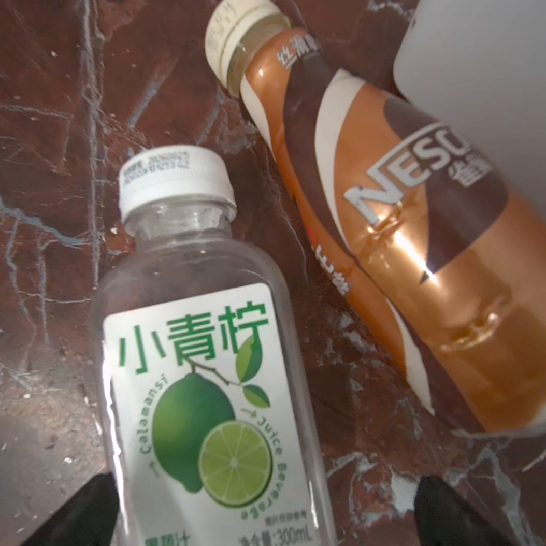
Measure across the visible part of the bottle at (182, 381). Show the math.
True size ≈ 6.2 cm
Endpoints: (101, 392), (302, 366)
Size in pixels = sqrt((302 - 101)^2 + (392 - 366)^2) = 203 px
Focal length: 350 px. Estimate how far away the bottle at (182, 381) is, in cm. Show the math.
Distance from the camera = focal length * true size / size in pixels = 350 * 6.2 / 203 = 10.7 cm
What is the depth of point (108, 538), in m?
0.089
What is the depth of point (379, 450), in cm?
14.3
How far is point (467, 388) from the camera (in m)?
0.093
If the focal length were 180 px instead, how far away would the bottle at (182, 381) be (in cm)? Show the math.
Distance from the camera = focal length * true size / size in pixels = 180 * 6.2 / 203 = 5.5 cm
